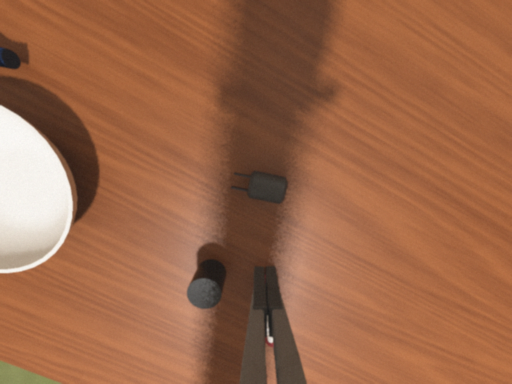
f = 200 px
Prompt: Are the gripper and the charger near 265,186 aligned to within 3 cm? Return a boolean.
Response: false

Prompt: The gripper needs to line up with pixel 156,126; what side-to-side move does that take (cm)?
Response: 9.5 cm to the left

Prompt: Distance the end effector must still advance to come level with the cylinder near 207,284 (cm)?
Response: 3.9 cm

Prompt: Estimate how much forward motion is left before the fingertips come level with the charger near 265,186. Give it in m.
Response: 0.050 m

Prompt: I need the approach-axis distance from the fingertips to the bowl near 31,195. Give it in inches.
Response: 2.5 in

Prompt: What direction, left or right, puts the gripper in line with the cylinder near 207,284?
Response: left

